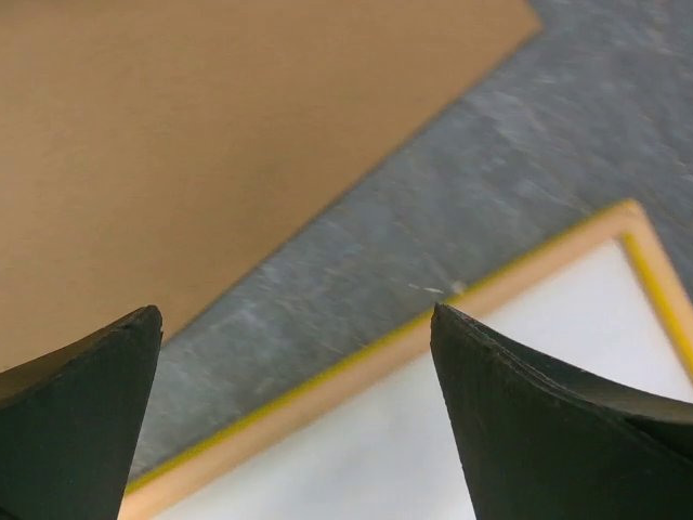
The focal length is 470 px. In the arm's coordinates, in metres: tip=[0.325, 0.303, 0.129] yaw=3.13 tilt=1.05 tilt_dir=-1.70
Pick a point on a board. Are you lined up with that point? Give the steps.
Board: pixel (588, 300)
Going straight down, the gripper lands at: (252, 324)
Offset right in the image: about 0.216 m
Offset up in the image: about 0.017 m
Image right, in the arm's axes = (cos(yaw), sin(yaw)) = (cos(3.13), sin(3.13)) = (-1.000, 0.012)
Image up, in the arm's axes = (-sin(yaw), cos(yaw)) = (-0.012, -1.000)
Move = offset right * image right + offset up * image up = 0.216 * (-1.000, 0.012) + 0.017 * (-0.012, -1.000) = (-0.216, -0.014) m
Goal = tip + move = (0.325, 0.303) + (-0.216, -0.014) = (0.109, 0.289) m
Length of the move = sqrt((-0.216)^2 + (-0.014)^2) = 0.216 m
Lined up (within 0.02 m)? 0.216 >= 0.02, so no
